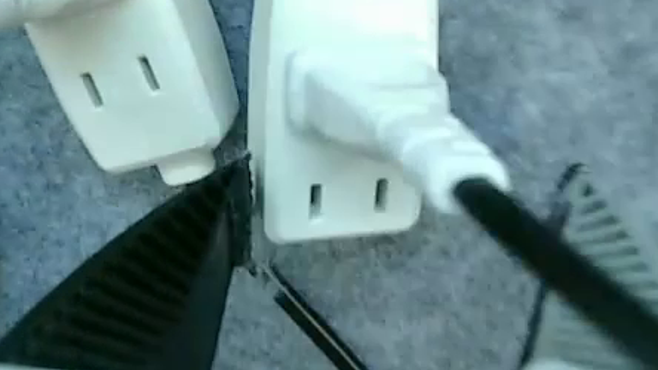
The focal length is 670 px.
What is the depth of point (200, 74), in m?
0.12
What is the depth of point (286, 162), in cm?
11.3
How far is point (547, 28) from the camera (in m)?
0.12
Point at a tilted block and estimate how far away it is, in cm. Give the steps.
Location: (144, 51)
Edges: (46, 74), (212, 15)
Span in the image = √((212 − 46)² + (74 − 15)²) = 176 px
Physical span ≈ 3.1 cm
Distance = focal length × physical span ÷ span in the image = 670 × 3.1 ÷ 176 = 11.8 cm
